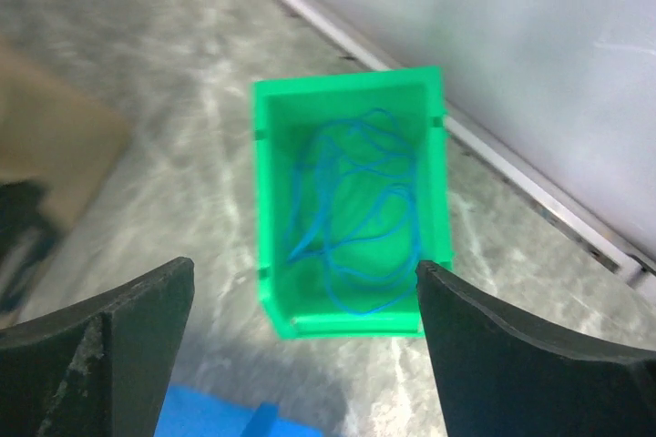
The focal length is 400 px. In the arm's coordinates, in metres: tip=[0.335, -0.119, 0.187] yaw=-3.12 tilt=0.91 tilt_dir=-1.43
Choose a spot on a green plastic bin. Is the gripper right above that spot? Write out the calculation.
Green plastic bin: at (299, 104)
Where the gripper would land: (343, 245)
Gap right in the image ≈ -0.026 m
Gap up in the image ≈ 0.100 m
Image right, in the arm's axes = (cos(yaw), sin(yaw)) = (cos(-3.12), sin(-3.12)) = (-1.000, -0.022)
Image up, in the arm's axes = (-sin(yaw), cos(yaw)) = (0.022, -1.000)
Move = gap right × image right + gap up × image up = -0.026 × (-1.000, -0.022) + 0.100 × (0.022, -1.000) = (0.028, -0.099) m
Goal = tip + move = (0.335, -0.119) + (0.028, -0.099) = (0.363, -0.218) m
Distance to move = √(0.028² + (-0.099)²) = 0.103 m
Lined up (within 0.02 m)? 0.103 ≥ 0.02, so no
